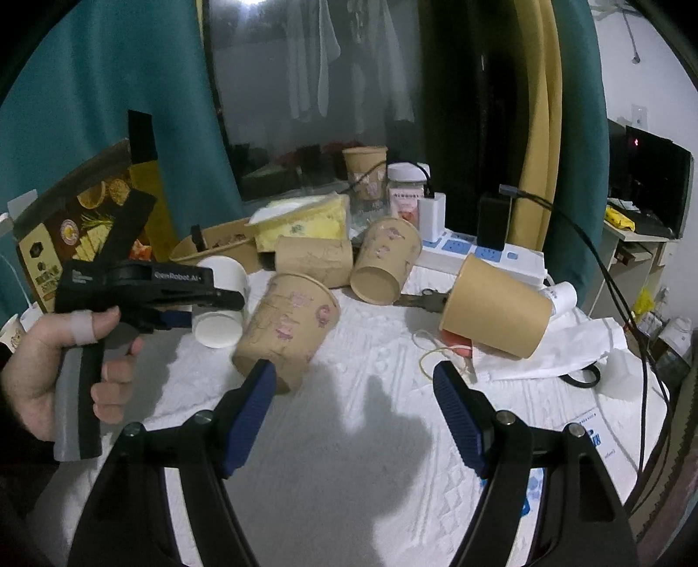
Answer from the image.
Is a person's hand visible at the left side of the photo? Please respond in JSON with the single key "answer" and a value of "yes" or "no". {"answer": "yes"}
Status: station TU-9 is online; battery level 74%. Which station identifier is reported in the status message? The status message reports the station identifier TU-9.
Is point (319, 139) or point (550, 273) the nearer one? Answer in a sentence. Looking at point (319, 139) and point (550, 273), what sits nearer the lens is point (550, 273).
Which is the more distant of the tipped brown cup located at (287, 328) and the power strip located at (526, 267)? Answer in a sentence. Of the tipped brown cup located at (287, 328) and the power strip located at (526, 267), the camera is farther from the power strip.
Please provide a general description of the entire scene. The photo shows a cluttered surface with a white covering, on which several brown cups, a power strip, cables and other small items are scattered. A hand at the left holds a dark handheld device near a white cup, and the two jaws of a gripper extend into view from below. Behind the surface are a dark window, teal and yellow curtains, and a monitor at the right.
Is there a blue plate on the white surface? No, there is no blue plate on the white surface.
